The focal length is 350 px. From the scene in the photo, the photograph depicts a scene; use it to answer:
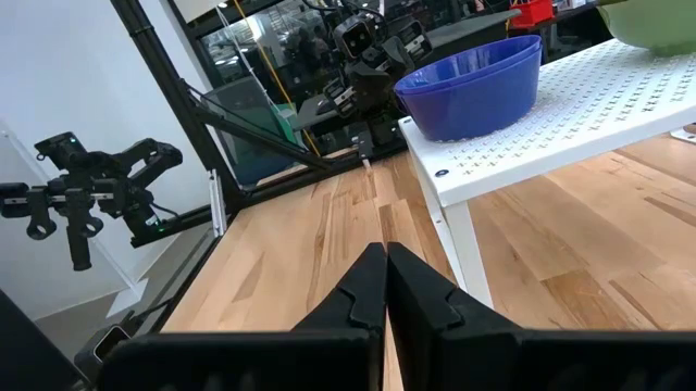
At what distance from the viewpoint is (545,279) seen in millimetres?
307

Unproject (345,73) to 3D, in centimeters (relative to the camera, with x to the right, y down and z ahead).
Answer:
(-1.0, -19.2, 55.0)

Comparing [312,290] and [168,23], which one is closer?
[312,290]

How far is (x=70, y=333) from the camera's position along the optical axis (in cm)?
257.0

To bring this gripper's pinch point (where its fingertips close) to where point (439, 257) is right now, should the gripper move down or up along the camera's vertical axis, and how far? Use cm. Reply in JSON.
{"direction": "down", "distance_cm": 4.9}

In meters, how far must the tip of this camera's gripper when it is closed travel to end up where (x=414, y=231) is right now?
0.35

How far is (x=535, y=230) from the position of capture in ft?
1.21

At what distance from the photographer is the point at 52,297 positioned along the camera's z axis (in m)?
2.85

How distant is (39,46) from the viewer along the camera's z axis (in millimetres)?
2438

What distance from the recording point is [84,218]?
67.0cm

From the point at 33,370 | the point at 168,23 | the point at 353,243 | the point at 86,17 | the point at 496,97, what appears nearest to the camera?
the point at 496,97

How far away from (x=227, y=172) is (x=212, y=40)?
122.68 inches

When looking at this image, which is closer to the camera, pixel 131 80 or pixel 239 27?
pixel 131 80

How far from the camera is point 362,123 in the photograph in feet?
2.48

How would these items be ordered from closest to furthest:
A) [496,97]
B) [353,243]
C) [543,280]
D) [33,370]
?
[496,97], [543,280], [353,243], [33,370]

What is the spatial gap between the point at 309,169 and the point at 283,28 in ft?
9.76

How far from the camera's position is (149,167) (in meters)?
0.86

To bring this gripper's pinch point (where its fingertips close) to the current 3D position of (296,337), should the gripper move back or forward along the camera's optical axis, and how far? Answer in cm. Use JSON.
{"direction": "back", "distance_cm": 7.4}

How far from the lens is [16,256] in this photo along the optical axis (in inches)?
105.82

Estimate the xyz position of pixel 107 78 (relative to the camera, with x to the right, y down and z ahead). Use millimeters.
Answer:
(-1921, -926, 2756)

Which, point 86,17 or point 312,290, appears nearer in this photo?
point 312,290

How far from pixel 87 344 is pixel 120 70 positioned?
313.2cm

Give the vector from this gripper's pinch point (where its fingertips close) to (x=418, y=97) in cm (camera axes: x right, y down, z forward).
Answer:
(4.2, -9.7, 17.2)

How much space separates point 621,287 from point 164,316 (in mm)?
532

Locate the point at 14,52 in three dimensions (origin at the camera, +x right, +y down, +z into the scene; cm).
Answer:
(-223.0, -95.2, 232.9)

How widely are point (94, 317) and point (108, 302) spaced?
0.553 feet

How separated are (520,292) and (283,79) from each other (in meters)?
3.54
